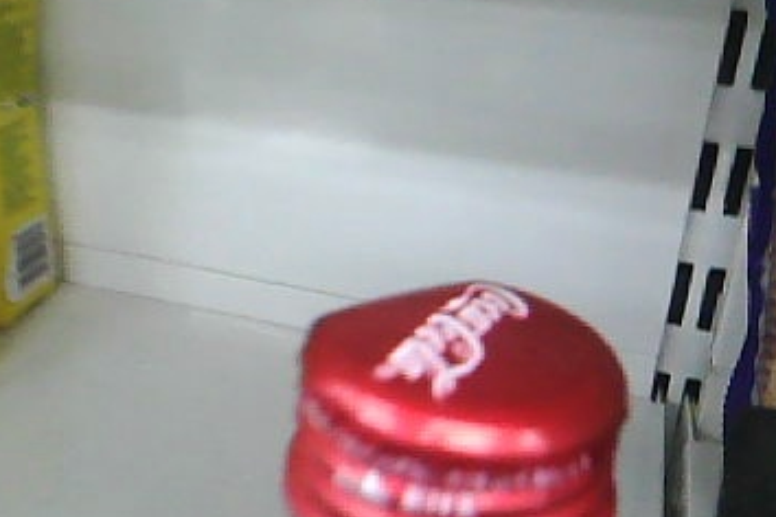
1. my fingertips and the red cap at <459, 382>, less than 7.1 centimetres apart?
yes
